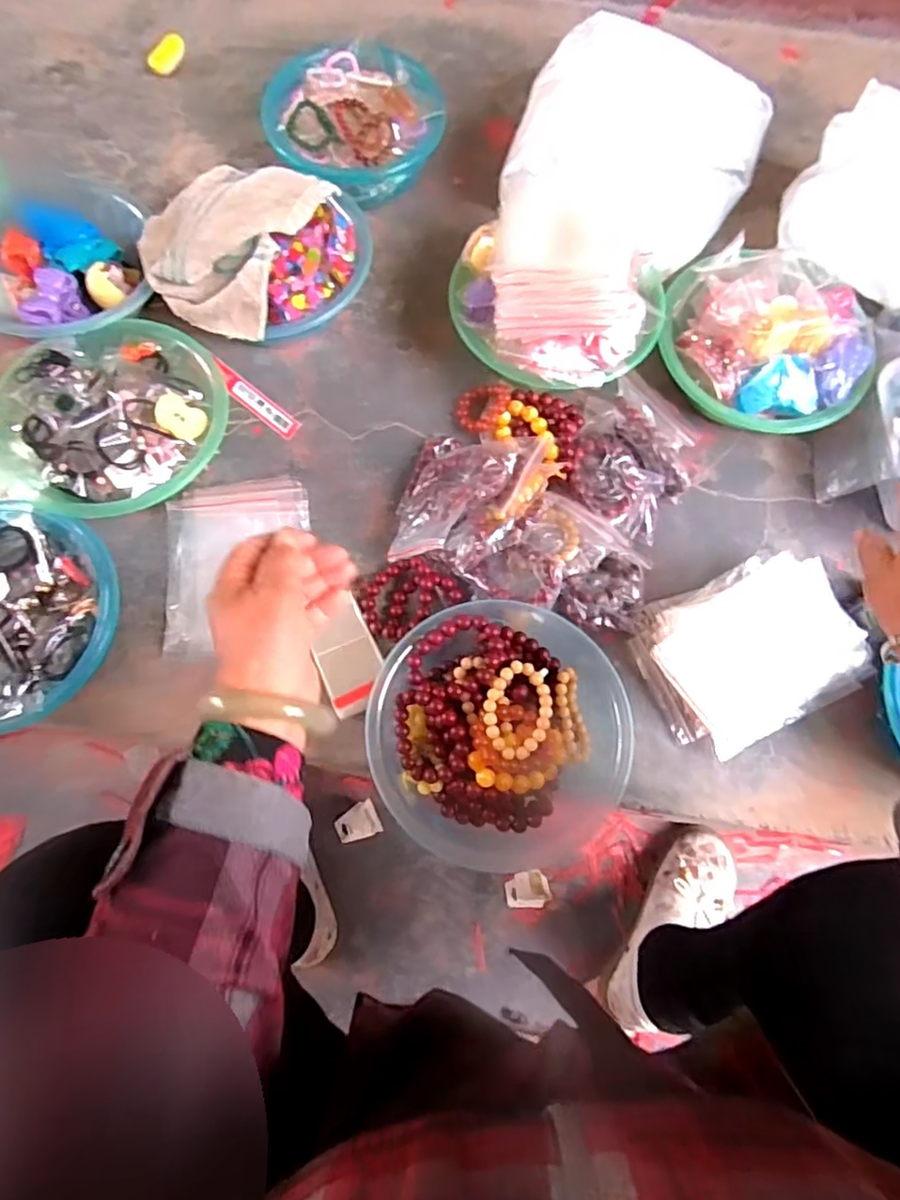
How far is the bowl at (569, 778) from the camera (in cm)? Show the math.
Edge pixels: (494, 599), (496, 874)
True size ≈ 25.9 cm
Size in the image = √((496 - 494)² + (874 - 599)²) = 275 px
Focal length ≈ 600 px
Depth = focal length · true size / size in the image = 600 · 25.9 / 275 = 56.5 cm
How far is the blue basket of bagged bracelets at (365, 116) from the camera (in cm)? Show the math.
Edge pixels: (273, 75), (428, 162)
True size ≈ 23.2 cm
Size in the image = √((428 - 273)² + (162 - 75)²) = 178 px
Depth = focal length · true size / size in the image = 600 · 23.2 / 178 = 78.2 cm
